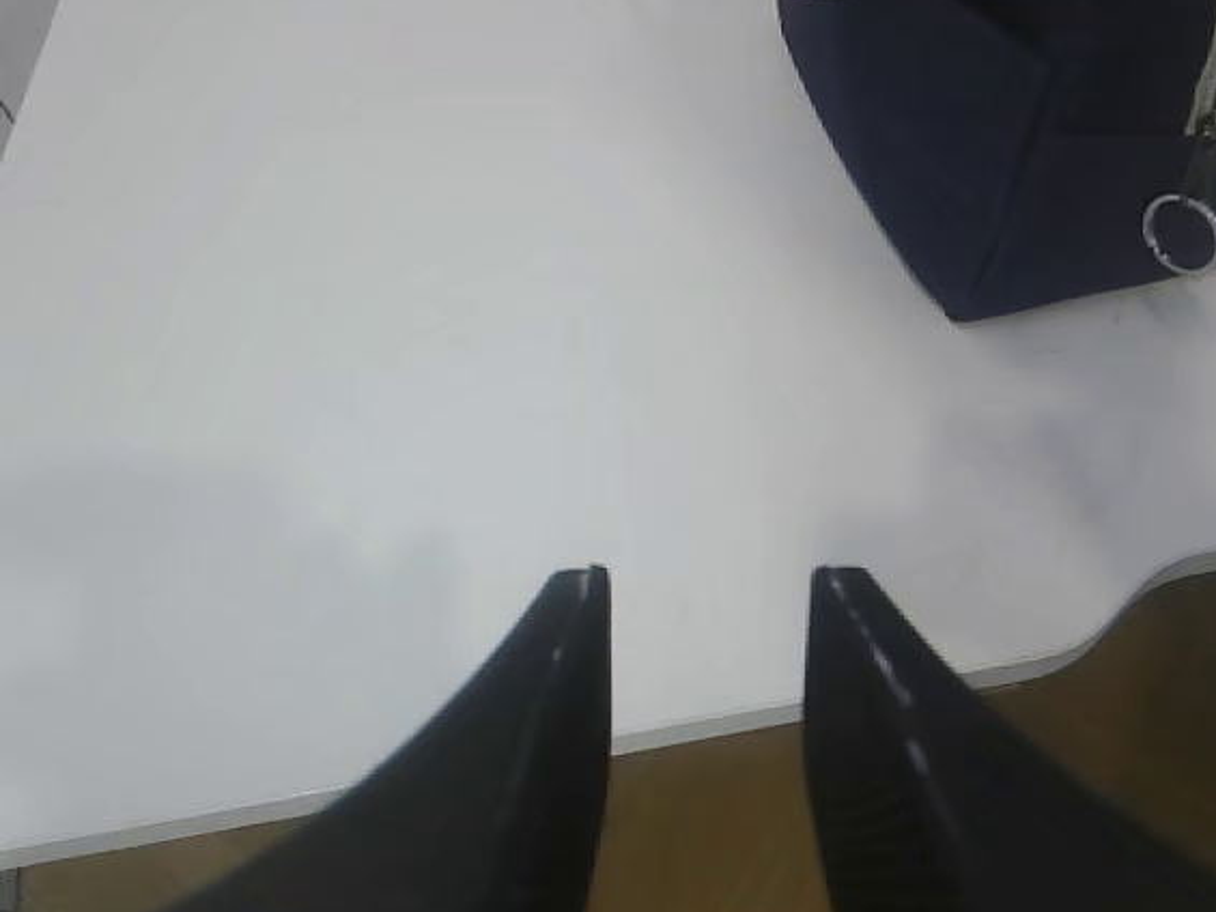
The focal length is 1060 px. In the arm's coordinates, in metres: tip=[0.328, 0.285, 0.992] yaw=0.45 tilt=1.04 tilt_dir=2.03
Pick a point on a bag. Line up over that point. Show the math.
Bag: at (1049, 69)
Going straight down, the gripper lands: below the image
Offset right in the image ~ 0.105 m
Offset up in the image ~ 0.228 m
Image right, in the arm's axes = (cos(yaw), sin(yaw)) = (cos(0.45), sin(0.45)) = (0.900, 0.435)
Image up, in the arm's axes = (-sin(yaw), cos(yaw)) = (-0.435, 0.900)
Move = offset right * image right + offset up * image up = 0.105 * (0.900, 0.435) + 0.228 * (-0.435, 0.900) = (-0.005, 0.251) m
New position = tip + move = (0.328, 0.285) + (-0.005, 0.251) = (0.323, 0.536) m
Length of the move = sqrt((-0.005)**2 + 0.251**2) = 0.251 m
Already lined up (within 0.02 m)? 0.251 >= 0.02, so no
